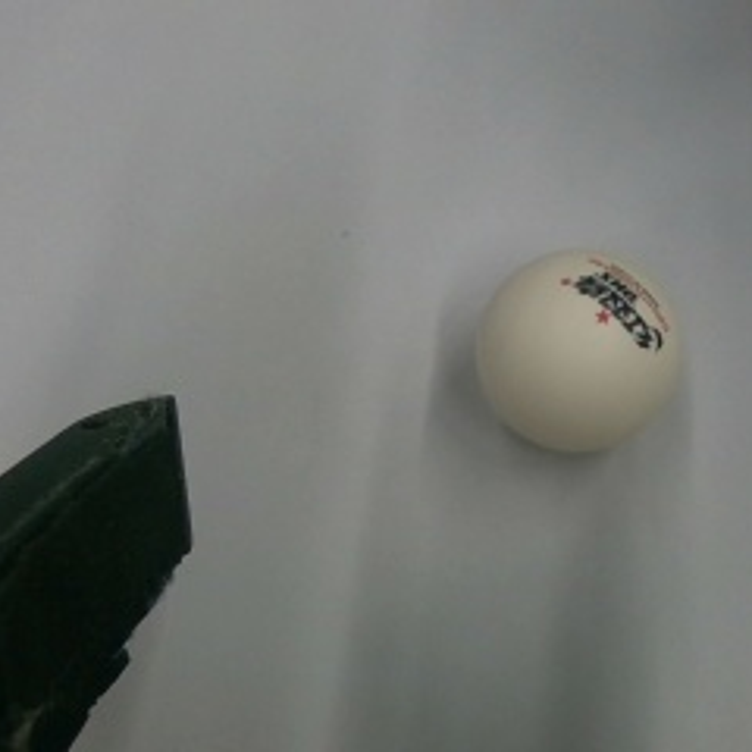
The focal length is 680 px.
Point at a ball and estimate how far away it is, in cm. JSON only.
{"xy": [578, 352], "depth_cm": 12.0}
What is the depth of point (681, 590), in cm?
14.3
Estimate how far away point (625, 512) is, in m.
0.149
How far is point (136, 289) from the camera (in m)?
0.172
